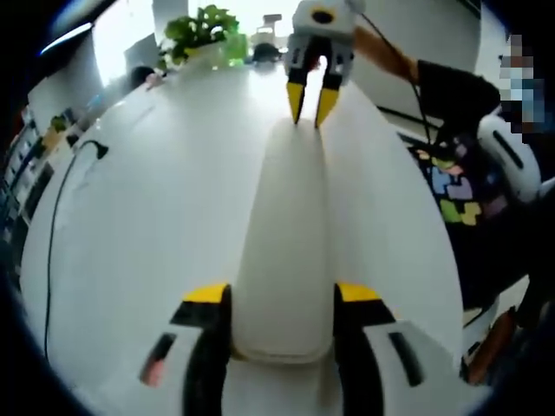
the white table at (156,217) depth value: 156mm
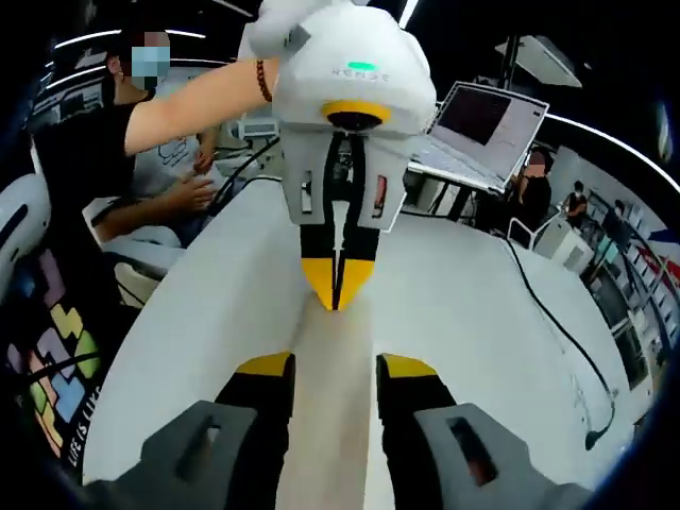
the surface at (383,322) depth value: 213mm
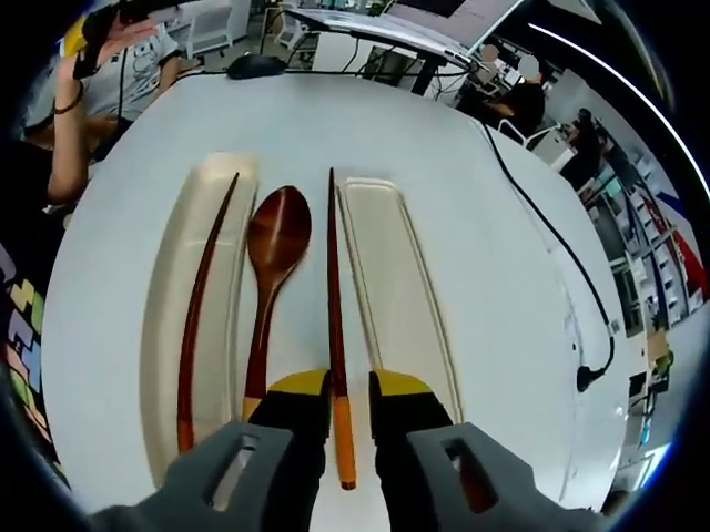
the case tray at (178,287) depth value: 115mm
